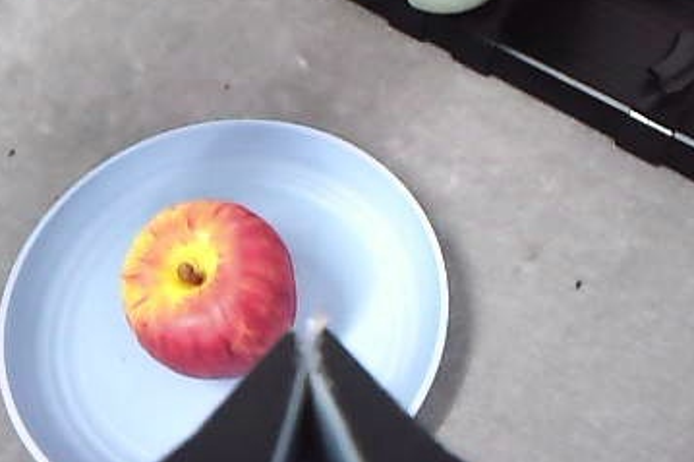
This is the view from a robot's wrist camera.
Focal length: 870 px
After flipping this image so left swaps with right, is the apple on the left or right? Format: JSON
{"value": "right"}
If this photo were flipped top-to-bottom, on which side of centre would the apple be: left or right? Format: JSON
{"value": "left"}
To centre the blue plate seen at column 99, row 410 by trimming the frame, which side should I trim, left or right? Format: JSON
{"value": "right"}
